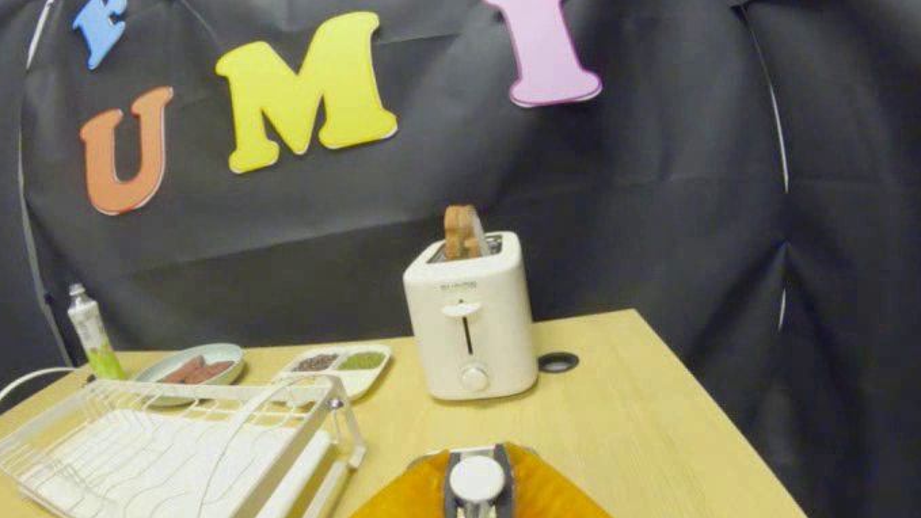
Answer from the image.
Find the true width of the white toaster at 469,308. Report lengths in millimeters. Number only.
118
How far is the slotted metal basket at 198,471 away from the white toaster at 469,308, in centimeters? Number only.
33.7
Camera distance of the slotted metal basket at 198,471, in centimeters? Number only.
32.3
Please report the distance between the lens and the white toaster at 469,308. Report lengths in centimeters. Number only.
41.3
